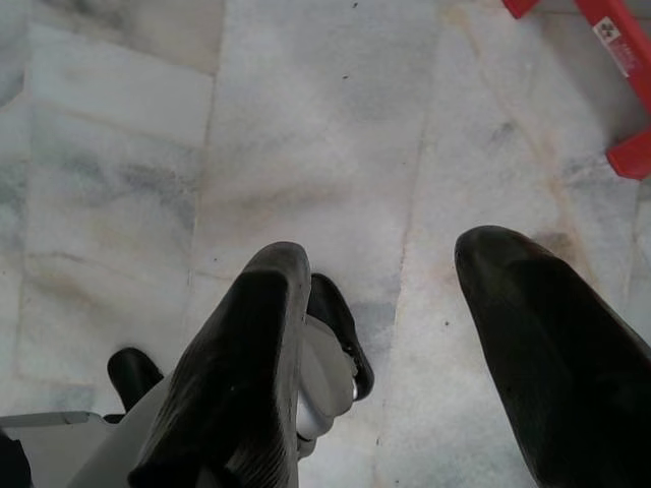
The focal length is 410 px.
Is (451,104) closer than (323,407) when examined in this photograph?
No

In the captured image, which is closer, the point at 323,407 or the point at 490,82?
the point at 323,407

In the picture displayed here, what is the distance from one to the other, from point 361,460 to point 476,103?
1.883ft

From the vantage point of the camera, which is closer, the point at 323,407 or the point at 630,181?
the point at 323,407

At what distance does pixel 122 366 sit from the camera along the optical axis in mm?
633

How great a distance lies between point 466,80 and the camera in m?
0.610

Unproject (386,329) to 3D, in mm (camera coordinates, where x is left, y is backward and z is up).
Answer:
(-93, -626, -140)

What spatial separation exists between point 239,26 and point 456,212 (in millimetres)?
437

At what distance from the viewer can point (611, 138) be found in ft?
1.964

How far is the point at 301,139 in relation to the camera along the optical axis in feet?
2.060

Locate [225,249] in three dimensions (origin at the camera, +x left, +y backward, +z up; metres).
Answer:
(0.156, -0.639, -0.017)

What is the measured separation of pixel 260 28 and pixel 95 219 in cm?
39.7

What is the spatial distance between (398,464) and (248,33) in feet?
2.311

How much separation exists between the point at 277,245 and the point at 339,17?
62.1 centimetres

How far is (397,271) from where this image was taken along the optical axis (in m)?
0.624

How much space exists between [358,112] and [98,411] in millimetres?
630

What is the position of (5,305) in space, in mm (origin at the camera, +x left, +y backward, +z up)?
(521, -664, -110)

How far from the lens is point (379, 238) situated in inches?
24.58

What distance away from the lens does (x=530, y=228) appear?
61.4 cm

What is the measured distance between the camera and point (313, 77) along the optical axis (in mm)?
624

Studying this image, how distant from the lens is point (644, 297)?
61.0 cm
